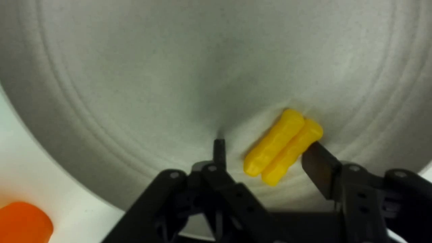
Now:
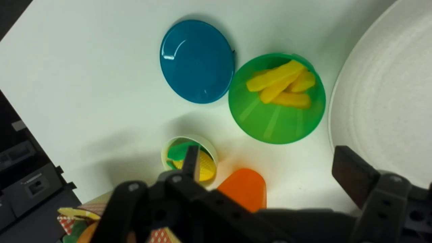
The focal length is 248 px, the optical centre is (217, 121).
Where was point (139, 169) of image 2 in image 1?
out of view
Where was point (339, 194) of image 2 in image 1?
hidden
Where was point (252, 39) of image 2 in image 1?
out of view
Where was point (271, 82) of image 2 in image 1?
out of view
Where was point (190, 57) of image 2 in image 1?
out of view
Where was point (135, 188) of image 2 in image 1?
on the gripper
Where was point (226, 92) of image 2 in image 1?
out of view
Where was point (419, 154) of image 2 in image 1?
[172, 128]
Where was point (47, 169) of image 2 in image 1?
out of view
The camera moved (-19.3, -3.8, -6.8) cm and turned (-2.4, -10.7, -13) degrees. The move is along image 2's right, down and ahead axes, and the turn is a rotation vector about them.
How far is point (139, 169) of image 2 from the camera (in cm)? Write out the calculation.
Same point in image 1: out of view, so can't triangulate
Depth ≈ 41.7 cm
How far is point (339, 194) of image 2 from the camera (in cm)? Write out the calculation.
Same point in image 1: hidden, so can't triangulate
Depth ≈ 29.8 cm
